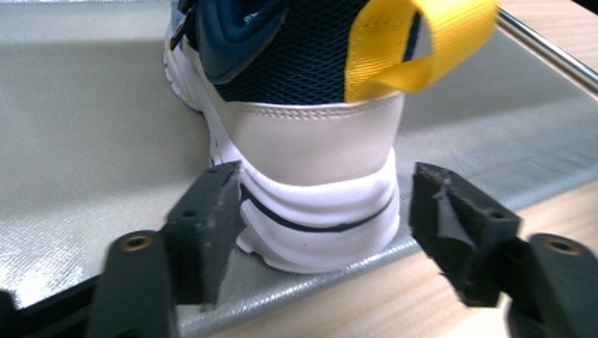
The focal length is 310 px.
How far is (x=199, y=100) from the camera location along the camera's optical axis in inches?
6.18

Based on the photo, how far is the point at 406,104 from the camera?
0.210 metres

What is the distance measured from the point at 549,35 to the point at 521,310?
379mm

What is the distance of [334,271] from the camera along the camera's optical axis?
13.2cm

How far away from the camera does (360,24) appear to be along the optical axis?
0.084 metres

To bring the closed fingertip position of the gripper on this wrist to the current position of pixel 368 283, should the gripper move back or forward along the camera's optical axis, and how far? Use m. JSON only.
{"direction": "forward", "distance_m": 0.022}

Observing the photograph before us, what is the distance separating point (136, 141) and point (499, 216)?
15.7cm

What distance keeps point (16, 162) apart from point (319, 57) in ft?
0.478

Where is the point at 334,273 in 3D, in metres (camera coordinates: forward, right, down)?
(0.132, 0.015, 0.045)

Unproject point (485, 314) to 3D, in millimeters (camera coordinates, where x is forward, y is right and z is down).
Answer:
(135, 83, 65)

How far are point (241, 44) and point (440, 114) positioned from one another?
0.535 feet

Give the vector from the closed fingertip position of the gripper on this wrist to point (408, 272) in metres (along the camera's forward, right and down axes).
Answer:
(0.028, 0.041, 0.040)

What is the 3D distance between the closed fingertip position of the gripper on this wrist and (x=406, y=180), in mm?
74

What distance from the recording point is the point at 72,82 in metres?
0.172

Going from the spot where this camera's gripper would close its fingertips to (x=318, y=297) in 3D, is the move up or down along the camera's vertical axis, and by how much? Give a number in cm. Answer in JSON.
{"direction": "down", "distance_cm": 4.7}

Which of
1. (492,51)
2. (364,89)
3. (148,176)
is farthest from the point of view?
(492,51)

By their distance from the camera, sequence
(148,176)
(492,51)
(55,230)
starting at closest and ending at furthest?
(55,230)
(148,176)
(492,51)

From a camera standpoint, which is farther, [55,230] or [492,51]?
[492,51]

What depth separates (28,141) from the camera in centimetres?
14.5

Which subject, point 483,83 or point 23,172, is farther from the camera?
point 483,83

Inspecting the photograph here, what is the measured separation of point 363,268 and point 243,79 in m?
0.094

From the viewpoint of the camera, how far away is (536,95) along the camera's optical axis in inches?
9.67

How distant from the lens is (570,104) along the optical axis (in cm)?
24.6

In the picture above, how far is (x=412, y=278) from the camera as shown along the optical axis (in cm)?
14.0

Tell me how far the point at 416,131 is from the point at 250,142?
131 mm

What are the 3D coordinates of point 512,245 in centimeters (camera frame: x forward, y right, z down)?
(6.7, 4.7, 1.7)

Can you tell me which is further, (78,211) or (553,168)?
(553,168)
